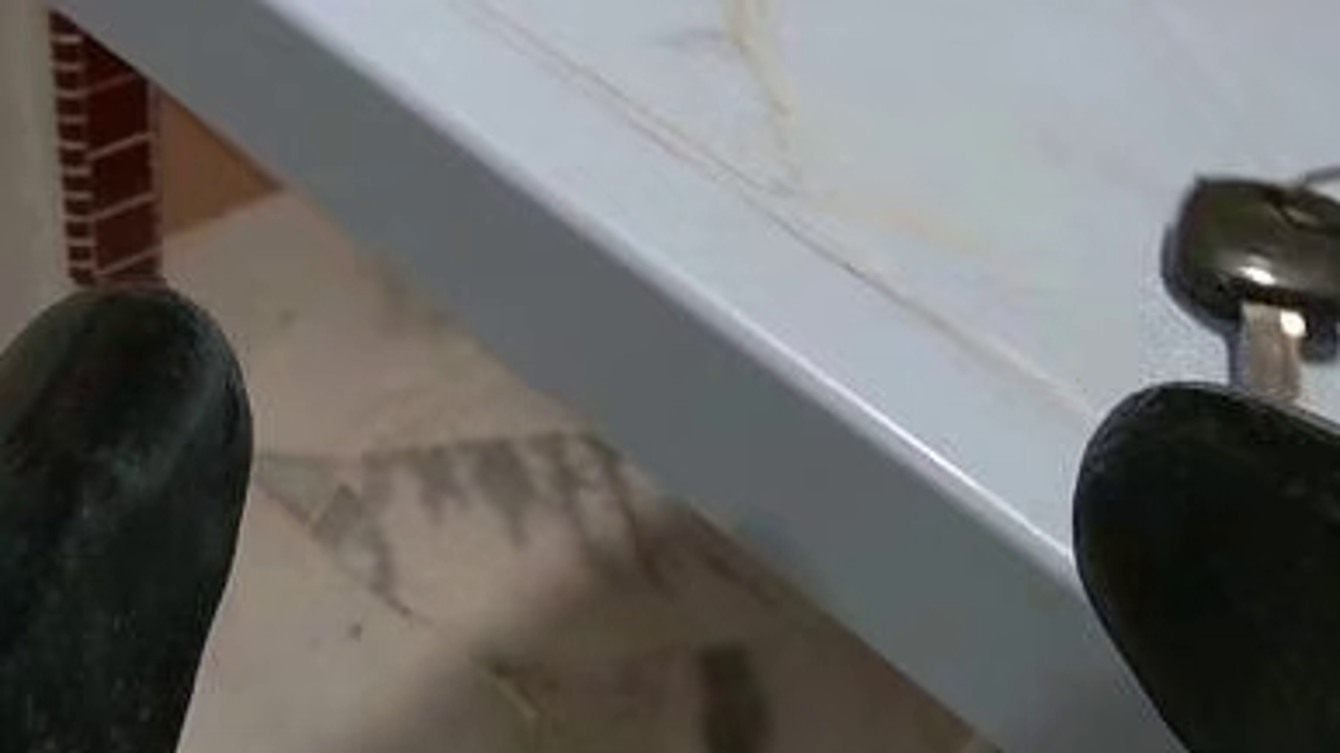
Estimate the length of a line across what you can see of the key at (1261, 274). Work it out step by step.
True size ≈ 3.3 cm
Edges: (1180, 215), (1334, 328)
Size in the image = sqrt((1334 - 1180)^2 + (328 - 215)^2) = 191 px
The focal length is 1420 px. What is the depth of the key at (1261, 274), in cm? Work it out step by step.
Depth = focal length * true size / size in the image = 1420 * 3.3 / 191 = 24.5 cm
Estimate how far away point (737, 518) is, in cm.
24.2
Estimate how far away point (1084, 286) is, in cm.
25.3
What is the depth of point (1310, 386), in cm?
24.5
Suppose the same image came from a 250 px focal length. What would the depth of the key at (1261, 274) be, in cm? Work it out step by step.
Depth = focal length * true size / size in the image = 250 * 3.3 / 191 = 4.3 cm
